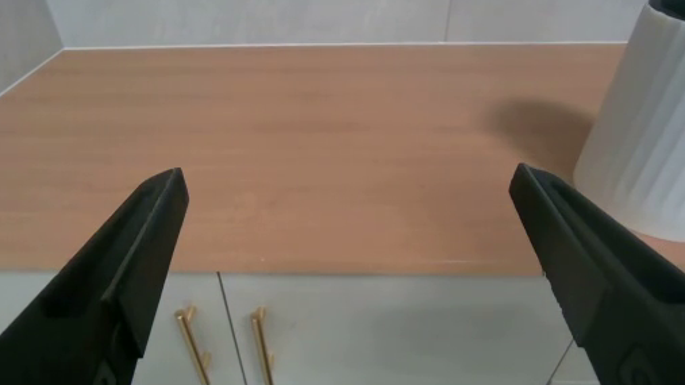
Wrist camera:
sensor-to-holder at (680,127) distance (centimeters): 39.1
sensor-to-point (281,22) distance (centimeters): 86.9
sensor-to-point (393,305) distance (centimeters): 46.7
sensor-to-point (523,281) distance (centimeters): 44.3
